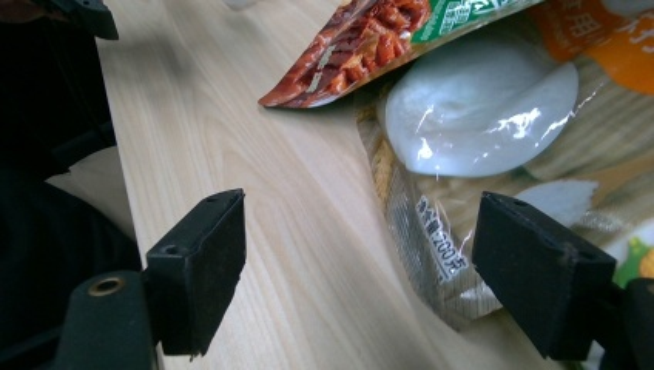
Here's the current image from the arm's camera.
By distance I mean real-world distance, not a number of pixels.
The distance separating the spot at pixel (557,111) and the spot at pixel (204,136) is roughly 8.1 in.
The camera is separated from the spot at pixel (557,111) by 5.1 in.
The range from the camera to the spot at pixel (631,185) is 4.0 in.
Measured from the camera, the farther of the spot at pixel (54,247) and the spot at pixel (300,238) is the spot at pixel (54,247).
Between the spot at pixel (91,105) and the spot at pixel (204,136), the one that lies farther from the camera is the spot at pixel (91,105).
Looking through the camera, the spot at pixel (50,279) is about 9.5 in away.
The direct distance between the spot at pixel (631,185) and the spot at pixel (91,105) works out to 48.4 in.
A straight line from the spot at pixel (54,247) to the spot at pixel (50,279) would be 1.0 in long.
